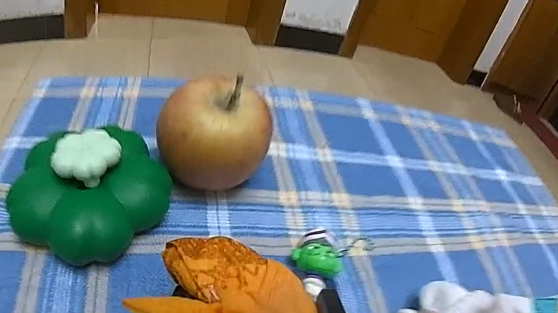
Who's farther from the camera here, the apple or the green flower-shaped toy located at (86,225)?
apple
How wide does the apple measure (centimetres)?
6.6
